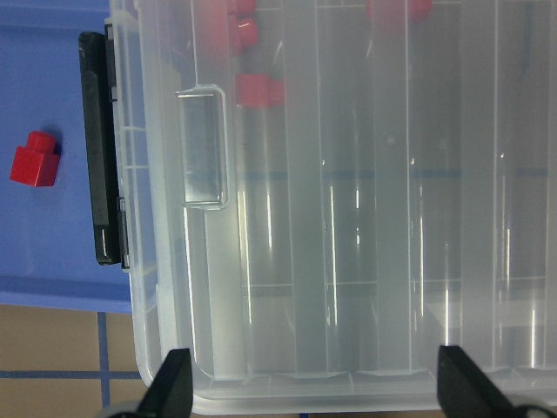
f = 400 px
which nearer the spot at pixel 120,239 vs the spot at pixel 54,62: the spot at pixel 120,239
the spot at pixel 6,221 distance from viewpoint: 46.4 cm
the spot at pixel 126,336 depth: 47.8 cm
